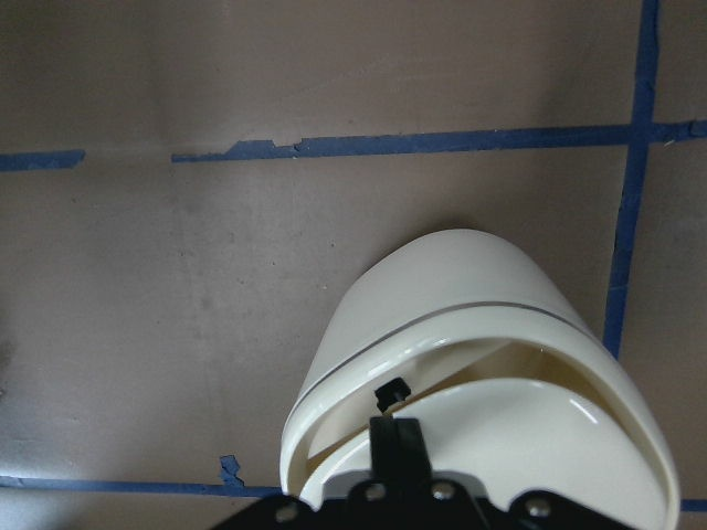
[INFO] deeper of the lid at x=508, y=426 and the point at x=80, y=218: point at x=80, y=218
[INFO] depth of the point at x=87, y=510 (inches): 15.4
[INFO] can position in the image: x=443, y=275
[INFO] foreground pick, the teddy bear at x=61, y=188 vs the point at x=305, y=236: not in view
